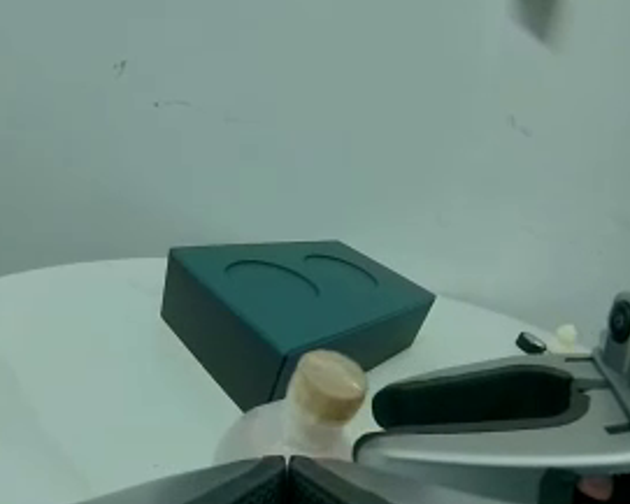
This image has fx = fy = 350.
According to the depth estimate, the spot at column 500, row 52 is 484 mm from the camera.
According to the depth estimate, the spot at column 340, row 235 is 539 mm from the camera.
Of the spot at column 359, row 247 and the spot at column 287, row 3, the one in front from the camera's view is the spot at column 287, row 3.
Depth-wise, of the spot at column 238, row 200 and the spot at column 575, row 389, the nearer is the spot at column 575, row 389.
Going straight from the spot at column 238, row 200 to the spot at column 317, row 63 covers 214 mm.
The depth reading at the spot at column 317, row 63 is 441 mm.
